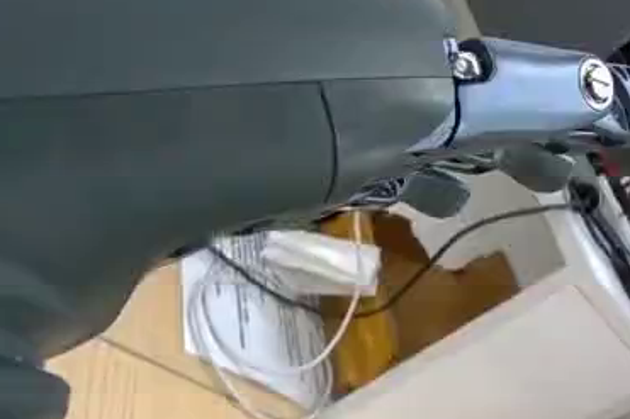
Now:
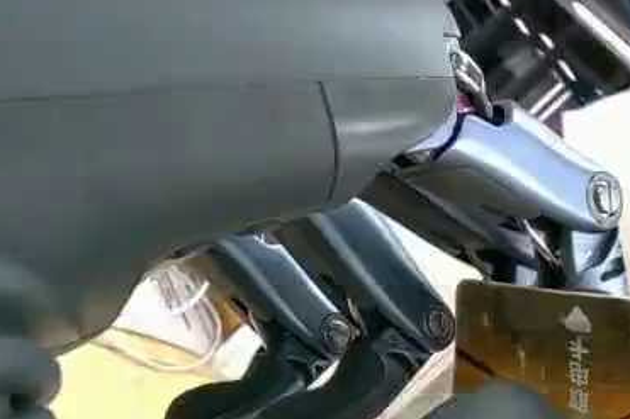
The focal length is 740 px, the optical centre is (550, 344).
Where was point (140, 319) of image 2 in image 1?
[261, 369]
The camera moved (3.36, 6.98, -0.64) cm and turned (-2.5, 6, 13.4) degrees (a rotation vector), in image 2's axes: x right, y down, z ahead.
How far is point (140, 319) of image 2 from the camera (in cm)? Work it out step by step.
Match in image 1: (261, 369)
Lens distortion: small
Without the rotation = (261, 369) rotated by (2.5, -6, -13.4) degrees = (180, 416)
Parallax in y = 416 - 319 = 97 px
Pixels from centre = 416 - 344 = 72 px
Depth = (focal length * move down - pixels from centre * move ahead) / parallax = (740 * 6.98 - 72 * (-0.64)) / 97 = (5165.2 - (-46.08)) / 97 = 5211.28 / 97 = 53.7 cm
